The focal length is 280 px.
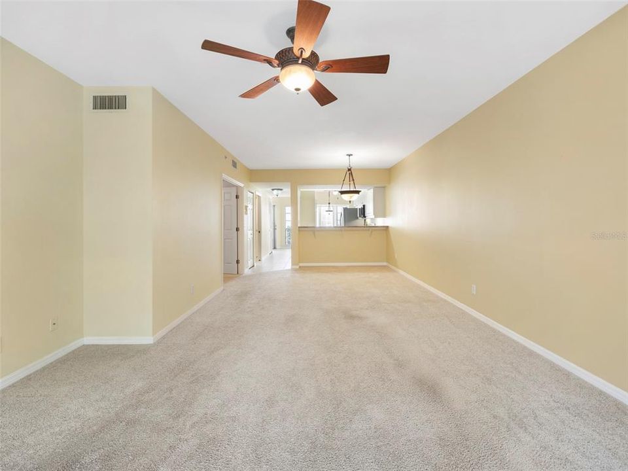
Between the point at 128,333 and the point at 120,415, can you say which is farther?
the point at 128,333

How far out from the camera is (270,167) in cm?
695

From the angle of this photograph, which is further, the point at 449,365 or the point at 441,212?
the point at 441,212

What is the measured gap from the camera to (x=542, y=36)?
2.08 meters

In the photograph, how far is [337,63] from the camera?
6.23ft

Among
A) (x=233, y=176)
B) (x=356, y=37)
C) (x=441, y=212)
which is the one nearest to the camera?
(x=356, y=37)

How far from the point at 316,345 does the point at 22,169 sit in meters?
2.82

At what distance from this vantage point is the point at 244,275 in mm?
6543

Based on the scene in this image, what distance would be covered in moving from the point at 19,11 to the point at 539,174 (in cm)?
405

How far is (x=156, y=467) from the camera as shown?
53.6 inches

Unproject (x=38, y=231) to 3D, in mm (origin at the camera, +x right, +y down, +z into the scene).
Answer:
(-2262, -30, 2322)

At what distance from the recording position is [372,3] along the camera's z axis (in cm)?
177

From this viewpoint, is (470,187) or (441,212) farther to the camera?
(441,212)

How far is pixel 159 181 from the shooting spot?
9.66ft

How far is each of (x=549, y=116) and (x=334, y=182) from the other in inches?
198

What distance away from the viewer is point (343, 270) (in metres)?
7.04

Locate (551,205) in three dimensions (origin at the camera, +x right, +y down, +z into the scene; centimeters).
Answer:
(199, -25, 237)

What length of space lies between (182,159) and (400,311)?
3410 millimetres

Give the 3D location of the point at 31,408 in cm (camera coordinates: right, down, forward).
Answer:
(-180, 110, 180)

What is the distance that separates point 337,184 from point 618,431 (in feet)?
20.8

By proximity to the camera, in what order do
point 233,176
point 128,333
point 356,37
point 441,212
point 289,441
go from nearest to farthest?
point 289,441 → point 356,37 → point 128,333 → point 441,212 → point 233,176

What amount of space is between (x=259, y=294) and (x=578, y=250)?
4038mm

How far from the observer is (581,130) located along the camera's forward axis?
6.86 feet
